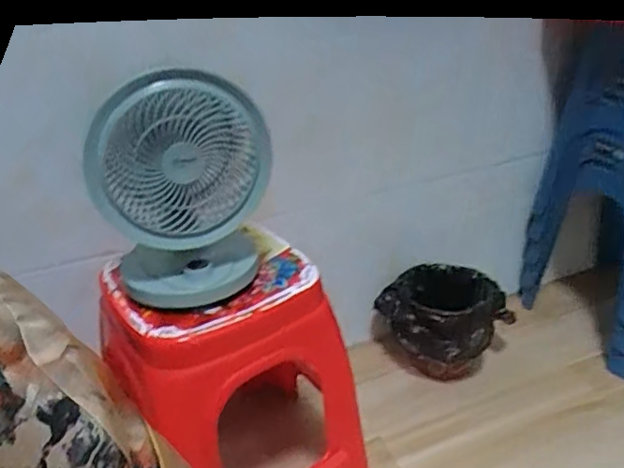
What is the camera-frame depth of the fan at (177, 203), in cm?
75.7
